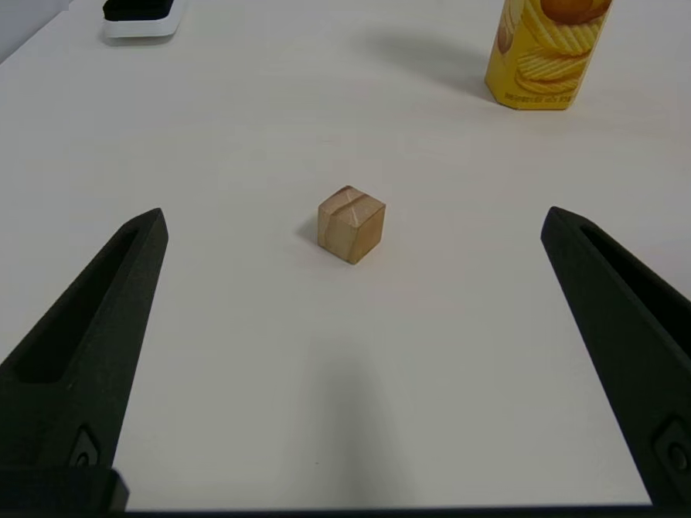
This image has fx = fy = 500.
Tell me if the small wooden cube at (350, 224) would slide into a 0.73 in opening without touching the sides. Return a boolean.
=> false
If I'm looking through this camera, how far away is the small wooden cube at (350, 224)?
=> approximately 23.9 cm
